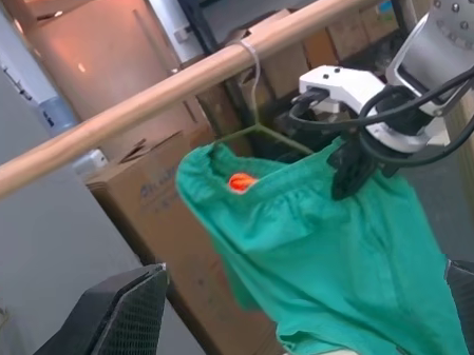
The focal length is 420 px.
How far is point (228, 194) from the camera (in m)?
0.44
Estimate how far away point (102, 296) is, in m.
0.08
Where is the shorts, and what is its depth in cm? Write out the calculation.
Position in the image: (344, 270)
Endpoints: (273, 321), (433, 235)
Size in pixels = sqrt((433 - 273)^2 + (321 - 235)^2) = 182 px
Real size: about 20.8 cm
Depth = focal length * real size / size in pixels = 420 * 20.8 / 182 = 48.0 cm
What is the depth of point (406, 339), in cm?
44.3
